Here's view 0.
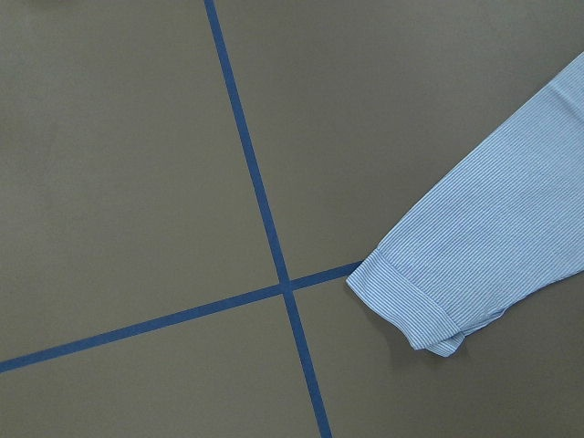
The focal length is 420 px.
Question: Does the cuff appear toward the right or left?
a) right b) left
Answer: a

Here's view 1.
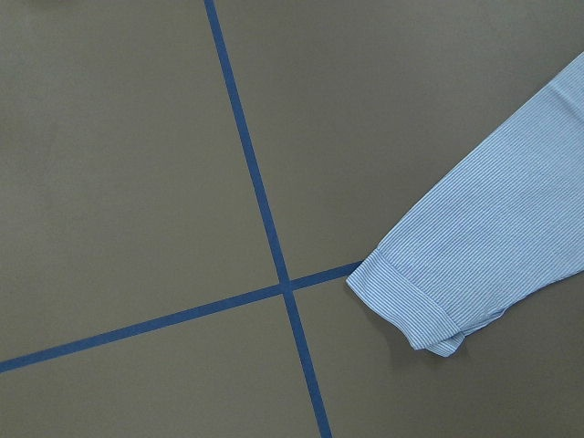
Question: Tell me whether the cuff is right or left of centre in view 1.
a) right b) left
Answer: a

